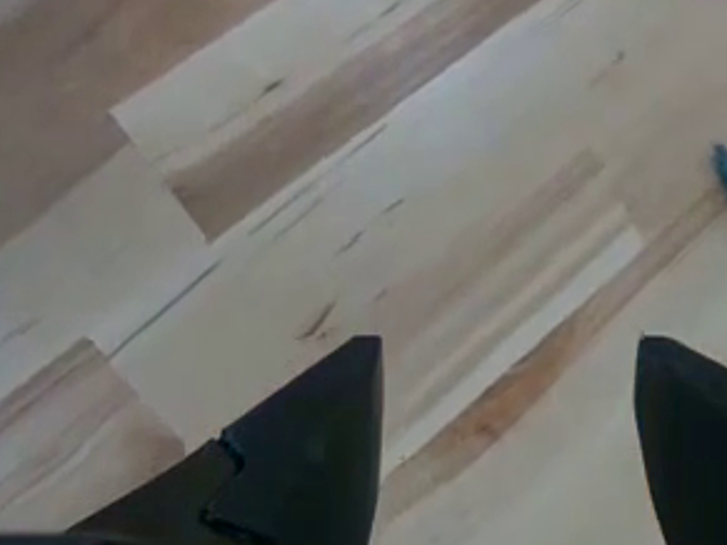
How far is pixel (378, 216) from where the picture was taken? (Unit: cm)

Looks like 24.0 cm.

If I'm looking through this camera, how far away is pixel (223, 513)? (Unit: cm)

It's about 6.2 cm away.

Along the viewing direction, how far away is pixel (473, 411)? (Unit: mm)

253 mm, roughly.

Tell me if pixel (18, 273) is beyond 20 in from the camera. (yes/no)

no

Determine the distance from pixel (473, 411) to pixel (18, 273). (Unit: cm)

I get 13.5 cm.

